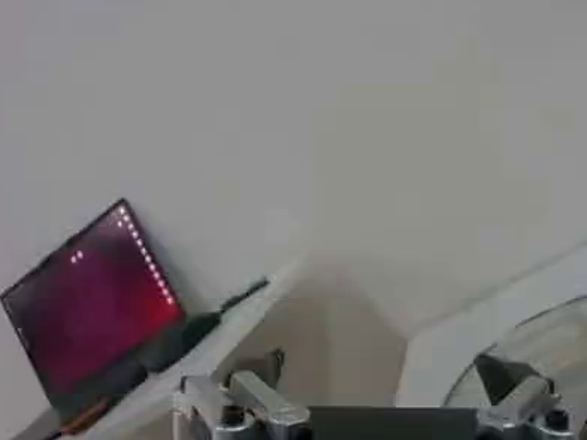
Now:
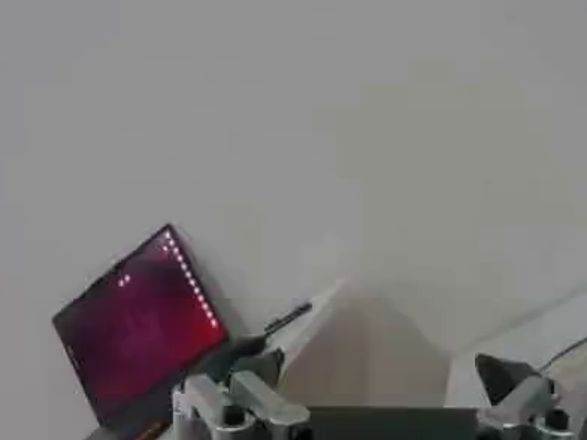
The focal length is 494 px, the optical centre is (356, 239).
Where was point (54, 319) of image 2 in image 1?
[2, 297]
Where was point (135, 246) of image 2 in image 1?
[88, 222]
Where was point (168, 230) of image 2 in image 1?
[122, 205]
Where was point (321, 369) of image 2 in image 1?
[280, 346]
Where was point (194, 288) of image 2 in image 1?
[150, 265]
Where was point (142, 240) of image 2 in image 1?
[95, 216]
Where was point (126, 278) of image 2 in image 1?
[78, 254]
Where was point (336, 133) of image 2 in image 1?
[296, 107]
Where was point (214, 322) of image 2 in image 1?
[170, 300]
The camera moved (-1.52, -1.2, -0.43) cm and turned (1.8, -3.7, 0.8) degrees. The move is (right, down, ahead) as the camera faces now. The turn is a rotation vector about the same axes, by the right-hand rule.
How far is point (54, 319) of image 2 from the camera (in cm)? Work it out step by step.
Same point in image 1: (2, 297)
Lens distortion: small
Without the rotation = (2, 297) rotated by (-1.8, 3.7, -0.8) degrees = (48, 315)
Parallax in x = 48 - 54 = -6 px, too small to triangulate
Depth ≈ 104.0 cm
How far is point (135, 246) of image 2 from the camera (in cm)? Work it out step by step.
Same point in image 1: (88, 222)
Lens distortion: small
Without the rotation = (88, 222) rotated by (-1.8, 3.7, -0.8) degrees = (128, 241)
Parallax in x = 128 - 135 = -7 px, too small to triangulate
Depth ≈ 93.0 cm
